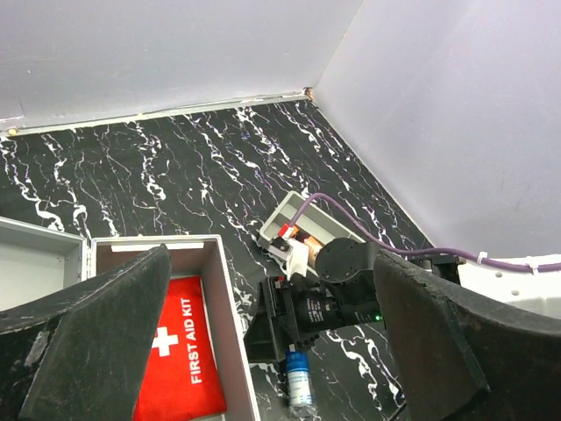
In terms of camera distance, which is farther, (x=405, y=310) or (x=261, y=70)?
(x=261, y=70)

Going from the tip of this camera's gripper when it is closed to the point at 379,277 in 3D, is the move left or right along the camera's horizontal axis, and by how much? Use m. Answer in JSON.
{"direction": "right", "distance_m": 0.045}

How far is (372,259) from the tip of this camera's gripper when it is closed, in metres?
0.23

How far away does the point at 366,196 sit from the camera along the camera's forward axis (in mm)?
832

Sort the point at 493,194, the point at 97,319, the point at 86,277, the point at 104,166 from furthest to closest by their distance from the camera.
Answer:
the point at 493,194, the point at 104,166, the point at 86,277, the point at 97,319

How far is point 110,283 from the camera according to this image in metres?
0.10

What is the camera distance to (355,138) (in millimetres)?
964

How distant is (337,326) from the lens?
41.7 centimetres

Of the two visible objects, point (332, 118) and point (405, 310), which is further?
point (332, 118)

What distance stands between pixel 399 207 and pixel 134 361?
82.7 centimetres

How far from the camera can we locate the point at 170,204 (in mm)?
610

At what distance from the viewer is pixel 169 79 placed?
0.71 m

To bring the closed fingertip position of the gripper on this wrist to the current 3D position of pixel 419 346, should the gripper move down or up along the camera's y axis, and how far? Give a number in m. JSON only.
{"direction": "down", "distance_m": 0.021}

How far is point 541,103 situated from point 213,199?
24.89 inches

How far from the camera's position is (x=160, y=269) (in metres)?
0.14

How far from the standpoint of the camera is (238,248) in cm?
61.1

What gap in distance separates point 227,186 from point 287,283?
1.011 feet

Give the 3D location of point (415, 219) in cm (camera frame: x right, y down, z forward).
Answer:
(35.0, 1.7, 85.3)

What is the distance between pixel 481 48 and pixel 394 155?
29.4 centimetres

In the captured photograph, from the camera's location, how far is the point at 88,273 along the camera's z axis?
0.38m

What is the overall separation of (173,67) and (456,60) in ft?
1.93

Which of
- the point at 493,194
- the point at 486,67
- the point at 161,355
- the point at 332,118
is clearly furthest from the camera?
the point at 332,118

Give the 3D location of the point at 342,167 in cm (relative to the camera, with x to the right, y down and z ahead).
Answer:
(17.1, -11.5, 86.4)

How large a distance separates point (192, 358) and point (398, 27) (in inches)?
31.95

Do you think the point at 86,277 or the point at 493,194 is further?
the point at 493,194

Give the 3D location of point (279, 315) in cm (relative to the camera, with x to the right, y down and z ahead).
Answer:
(0.6, 12.8, 43.0)

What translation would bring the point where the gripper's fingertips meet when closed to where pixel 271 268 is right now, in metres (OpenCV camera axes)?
(-0.003, 0.080, 0.464)
